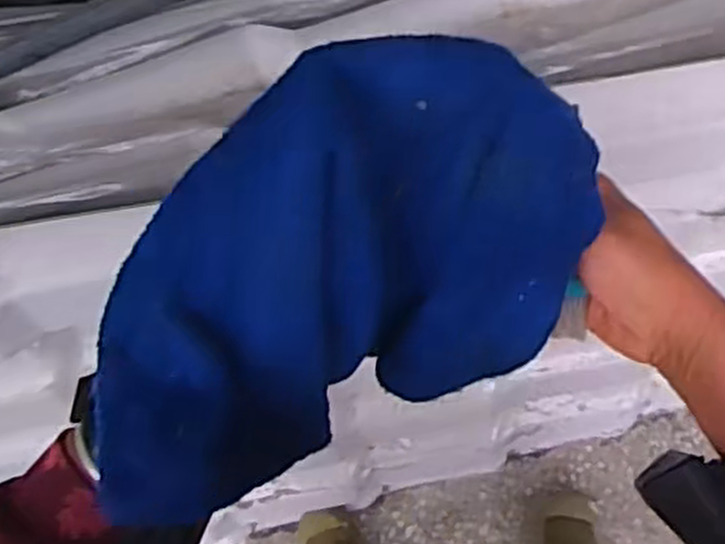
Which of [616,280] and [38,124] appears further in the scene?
[38,124]

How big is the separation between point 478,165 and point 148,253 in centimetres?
13.1

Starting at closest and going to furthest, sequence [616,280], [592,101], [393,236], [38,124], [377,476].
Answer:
[393,236] → [616,280] → [38,124] → [592,101] → [377,476]

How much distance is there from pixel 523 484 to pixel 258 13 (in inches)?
37.96

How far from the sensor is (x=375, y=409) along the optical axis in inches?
43.92

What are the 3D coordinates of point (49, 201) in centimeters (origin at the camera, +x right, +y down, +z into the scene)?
(-23.6, -5.3, 67.0)

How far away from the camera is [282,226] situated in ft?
1.059

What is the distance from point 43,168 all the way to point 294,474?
66.8 cm

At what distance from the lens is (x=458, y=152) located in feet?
1.056

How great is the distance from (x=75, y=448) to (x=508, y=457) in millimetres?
1061

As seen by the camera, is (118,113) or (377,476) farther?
(377,476)

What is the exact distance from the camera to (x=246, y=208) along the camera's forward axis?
32.1 centimetres

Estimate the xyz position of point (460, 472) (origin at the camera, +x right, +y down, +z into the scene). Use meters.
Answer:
(0.156, 0.317, 1.337)

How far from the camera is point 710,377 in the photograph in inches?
15.45

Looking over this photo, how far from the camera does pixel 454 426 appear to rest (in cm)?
122.6

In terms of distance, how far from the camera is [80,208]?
689 millimetres

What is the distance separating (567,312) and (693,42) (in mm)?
330

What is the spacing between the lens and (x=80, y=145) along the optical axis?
66.5cm

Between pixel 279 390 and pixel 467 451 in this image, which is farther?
pixel 467 451

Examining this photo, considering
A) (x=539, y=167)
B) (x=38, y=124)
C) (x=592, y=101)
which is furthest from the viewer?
(x=592, y=101)

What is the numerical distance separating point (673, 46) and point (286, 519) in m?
0.955

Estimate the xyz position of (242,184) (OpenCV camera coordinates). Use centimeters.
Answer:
(-4.3, -3.2, 31.6)

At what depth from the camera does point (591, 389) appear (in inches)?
47.87
